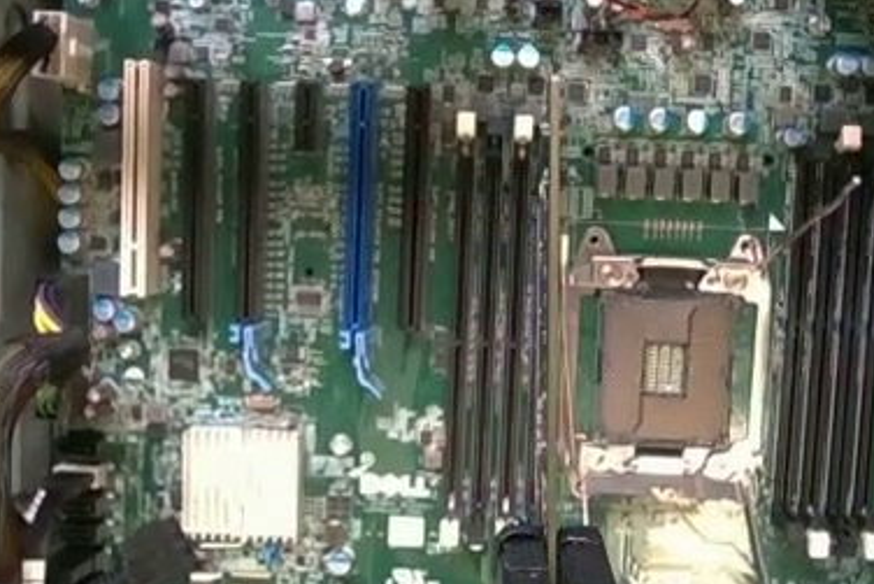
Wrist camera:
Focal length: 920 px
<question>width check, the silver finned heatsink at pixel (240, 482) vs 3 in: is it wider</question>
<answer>no</answer>
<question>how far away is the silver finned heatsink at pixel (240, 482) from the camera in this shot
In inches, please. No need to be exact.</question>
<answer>Looks like 13 in.</answer>
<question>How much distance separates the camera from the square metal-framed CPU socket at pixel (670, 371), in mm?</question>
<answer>Approximately 344 mm.</answer>
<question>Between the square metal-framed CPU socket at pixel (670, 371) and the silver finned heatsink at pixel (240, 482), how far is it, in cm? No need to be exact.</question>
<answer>I get 17 cm.</answer>
